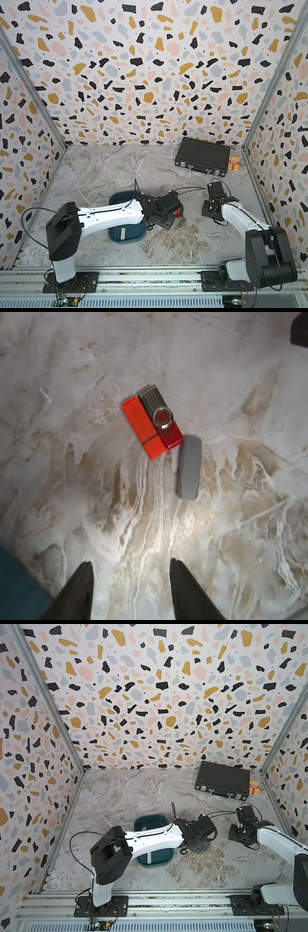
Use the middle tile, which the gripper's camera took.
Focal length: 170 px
Operator: The grey metal cover located at [161, 416], relative to the gripper: left side or right side?
Robot: right
Operator: Give me the depth of the grey metal cover located at [161, 416]. Measure in millimeters. Just the number.
Robot: 155
Operator: From the wrist camera's point of view, how high or low is the grey metal cover located at [161, 416] relative to the gripper's aim? Measure in millimeters. Just the number. Positive means down.
Robot: -58
